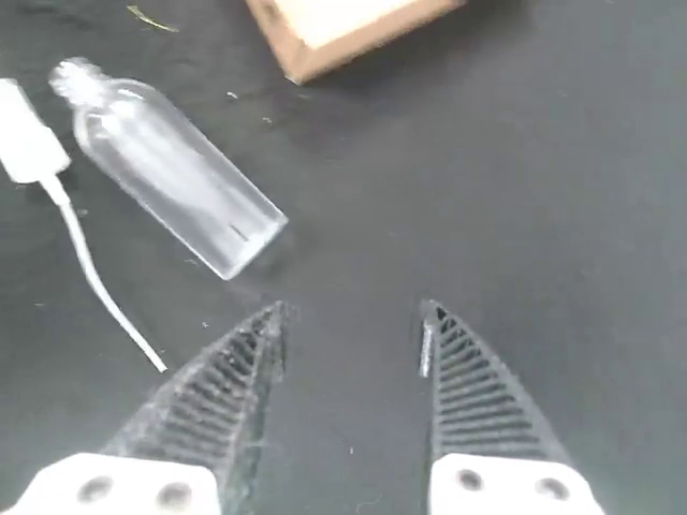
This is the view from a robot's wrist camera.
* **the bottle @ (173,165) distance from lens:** 0.229 m
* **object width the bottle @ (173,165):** 0.046 m
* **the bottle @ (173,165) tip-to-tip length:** 0.125 m
